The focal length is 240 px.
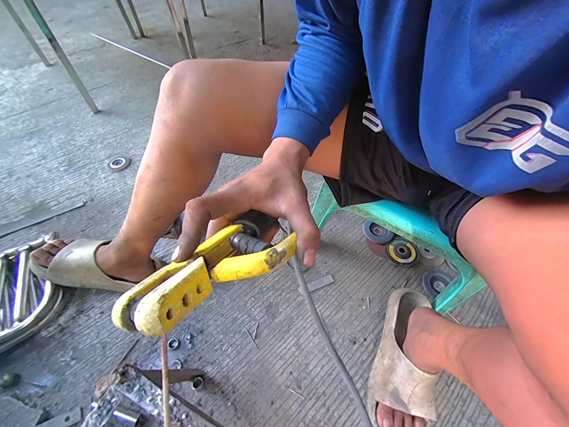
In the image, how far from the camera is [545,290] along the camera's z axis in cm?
17.8

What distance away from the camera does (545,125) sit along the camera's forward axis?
0.161m

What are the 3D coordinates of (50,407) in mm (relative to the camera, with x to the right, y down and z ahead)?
(-471, 389, 489)

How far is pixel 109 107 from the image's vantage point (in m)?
1.071

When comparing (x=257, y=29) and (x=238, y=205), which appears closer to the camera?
(x=238, y=205)

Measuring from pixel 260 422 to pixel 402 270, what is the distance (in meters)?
0.500

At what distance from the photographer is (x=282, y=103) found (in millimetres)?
319

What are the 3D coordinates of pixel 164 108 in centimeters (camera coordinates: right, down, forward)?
(-18.1, -15.9, 36.7)

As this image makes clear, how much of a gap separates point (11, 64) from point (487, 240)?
205.2cm

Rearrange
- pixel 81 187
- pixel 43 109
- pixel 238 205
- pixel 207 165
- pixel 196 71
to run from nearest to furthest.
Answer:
pixel 238 205, pixel 196 71, pixel 207 165, pixel 81 187, pixel 43 109

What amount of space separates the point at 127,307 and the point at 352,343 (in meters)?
0.556

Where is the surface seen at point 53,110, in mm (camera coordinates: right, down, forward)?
(-997, -446, 1052)

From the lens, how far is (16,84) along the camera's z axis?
3.829 feet

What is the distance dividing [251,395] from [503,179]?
578 millimetres

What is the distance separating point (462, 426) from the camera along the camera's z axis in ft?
1.630

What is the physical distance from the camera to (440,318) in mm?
458

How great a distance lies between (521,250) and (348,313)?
1.507 feet

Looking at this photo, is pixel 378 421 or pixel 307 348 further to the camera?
pixel 307 348

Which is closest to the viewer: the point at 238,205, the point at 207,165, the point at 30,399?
the point at 238,205

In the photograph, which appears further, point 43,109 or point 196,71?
point 43,109

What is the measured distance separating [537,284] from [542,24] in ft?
0.578

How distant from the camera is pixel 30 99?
3.620 feet

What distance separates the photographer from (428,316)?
0.488 meters
